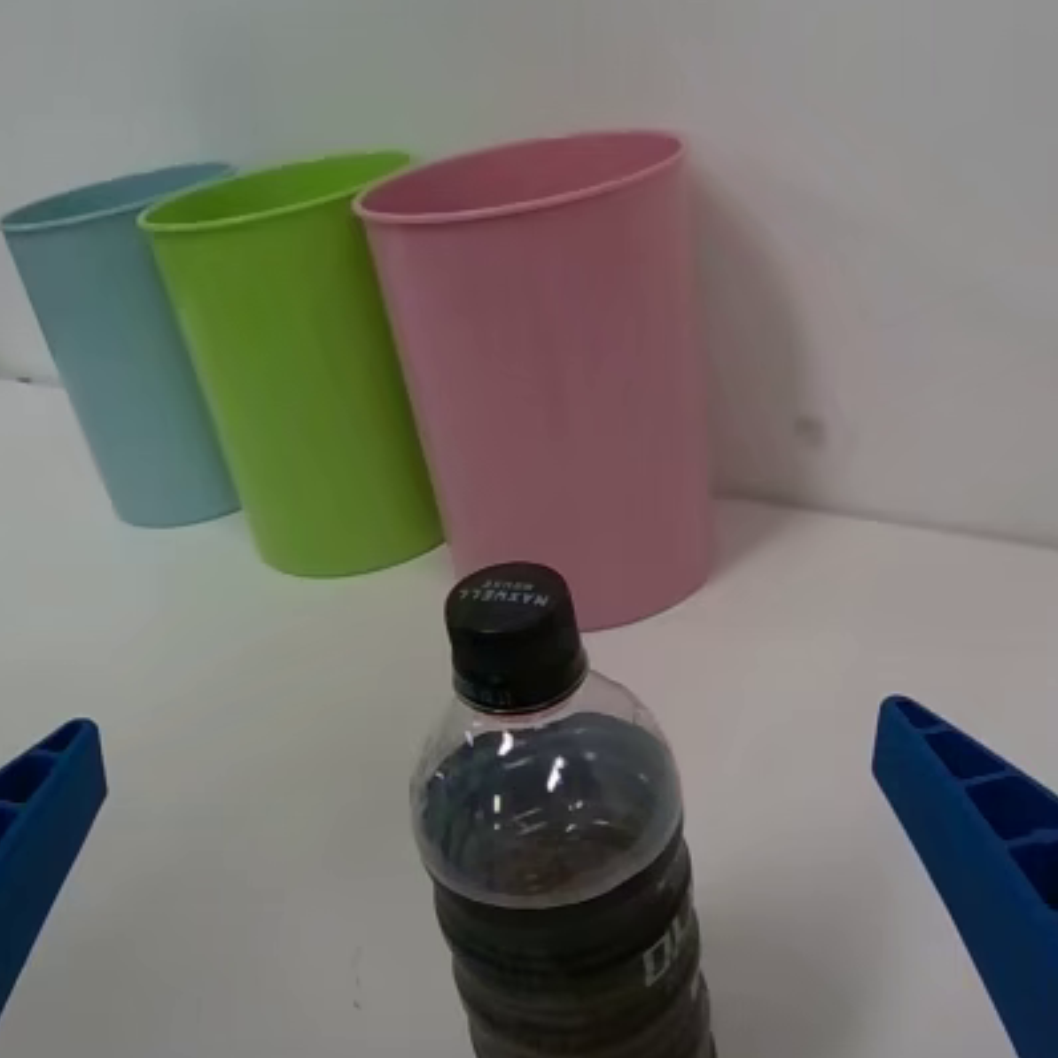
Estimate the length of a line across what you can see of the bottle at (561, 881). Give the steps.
Real size ≈ 6.5 cm
Opposite edges: (436, 916), (687, 848)
Size in pixels = sqrt((687 - 436)^2 + (916 - 848)^2) = 260 px
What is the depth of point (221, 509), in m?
0.73
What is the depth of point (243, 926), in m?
0.40
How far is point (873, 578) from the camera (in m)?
0.53
